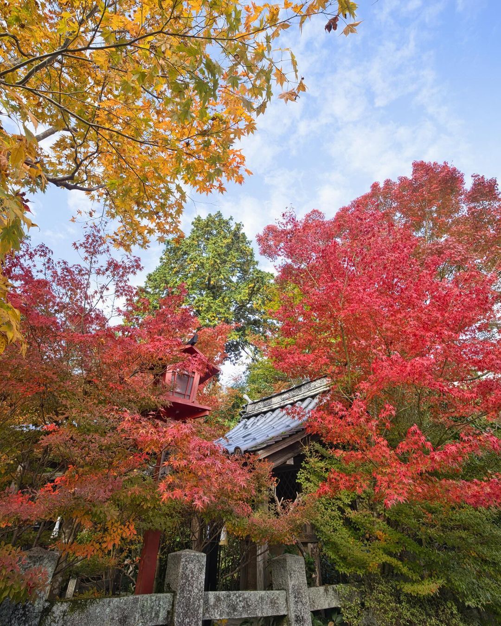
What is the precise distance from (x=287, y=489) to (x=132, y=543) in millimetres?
3282

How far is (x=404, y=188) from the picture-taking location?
55.7ft

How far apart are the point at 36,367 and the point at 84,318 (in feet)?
5.34

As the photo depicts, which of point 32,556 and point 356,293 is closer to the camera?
point 32,556

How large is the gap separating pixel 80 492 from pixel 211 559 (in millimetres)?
4722

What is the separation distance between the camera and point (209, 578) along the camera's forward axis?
6477 mm

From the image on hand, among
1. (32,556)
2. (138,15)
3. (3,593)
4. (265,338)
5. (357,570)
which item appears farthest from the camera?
(265,338)

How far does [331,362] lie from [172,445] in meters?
3.74

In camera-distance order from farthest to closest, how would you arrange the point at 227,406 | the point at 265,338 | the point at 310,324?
the point at 265,338
the point at 227,406
the point at 310,324

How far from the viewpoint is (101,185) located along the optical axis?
5.49 meters

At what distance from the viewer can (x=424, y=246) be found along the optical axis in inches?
529

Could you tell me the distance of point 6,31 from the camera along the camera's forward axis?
3.85 metres

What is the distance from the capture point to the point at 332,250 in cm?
697

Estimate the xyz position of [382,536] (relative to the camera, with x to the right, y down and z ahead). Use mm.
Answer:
(1895, 3225, 4930)

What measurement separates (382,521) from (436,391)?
2.22 m

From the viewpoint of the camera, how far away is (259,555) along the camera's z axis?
5.12 m

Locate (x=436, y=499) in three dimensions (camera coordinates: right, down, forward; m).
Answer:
(2.59, 2.60, 4.77)

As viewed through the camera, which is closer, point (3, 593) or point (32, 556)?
point (3, 593)

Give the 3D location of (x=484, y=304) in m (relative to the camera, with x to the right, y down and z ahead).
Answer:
(3.76, -0.14, 5.50)

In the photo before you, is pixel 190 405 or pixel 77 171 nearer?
pixel 77 171

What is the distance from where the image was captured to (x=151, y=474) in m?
5.36

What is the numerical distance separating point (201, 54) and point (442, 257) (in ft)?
28.5

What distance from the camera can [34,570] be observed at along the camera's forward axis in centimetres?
278
